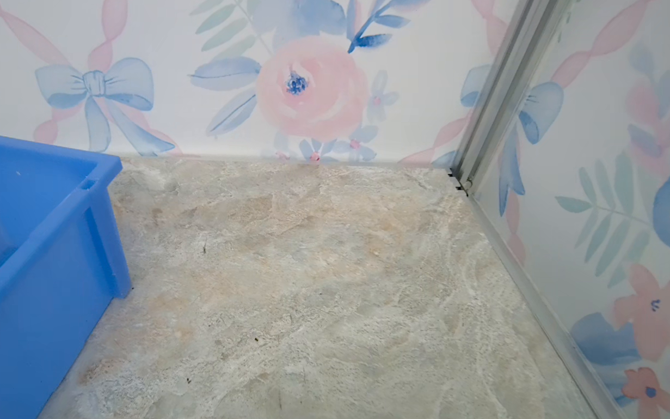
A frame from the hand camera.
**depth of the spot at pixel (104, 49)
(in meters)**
0.411 meters

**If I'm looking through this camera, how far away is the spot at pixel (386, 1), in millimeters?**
453 millimeters

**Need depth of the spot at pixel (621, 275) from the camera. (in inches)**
14.7 inches

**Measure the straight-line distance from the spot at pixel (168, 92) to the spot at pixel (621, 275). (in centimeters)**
51.3 centimeters

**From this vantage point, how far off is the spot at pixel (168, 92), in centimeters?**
45.3 centimeters

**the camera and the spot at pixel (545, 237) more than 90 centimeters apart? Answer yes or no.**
No

